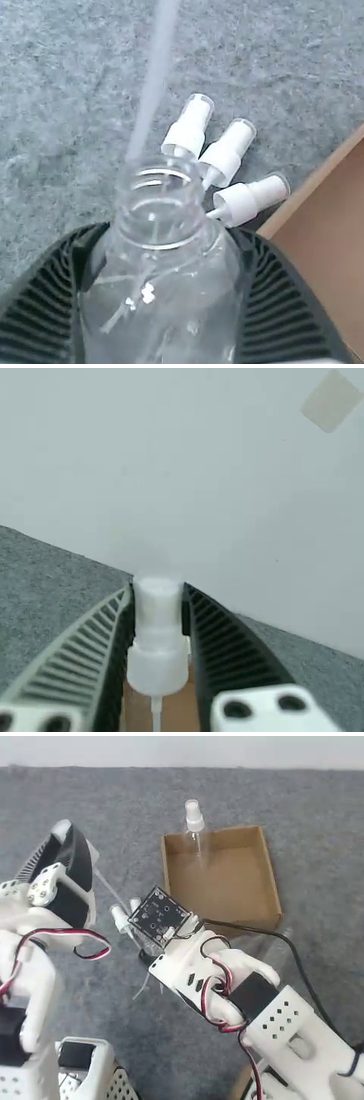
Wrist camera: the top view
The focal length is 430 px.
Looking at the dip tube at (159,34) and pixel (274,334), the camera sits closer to pixel (274,334).
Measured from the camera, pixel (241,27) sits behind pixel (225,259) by 197 mm.
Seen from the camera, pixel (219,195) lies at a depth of 237 mm.
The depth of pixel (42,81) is 278 mm.
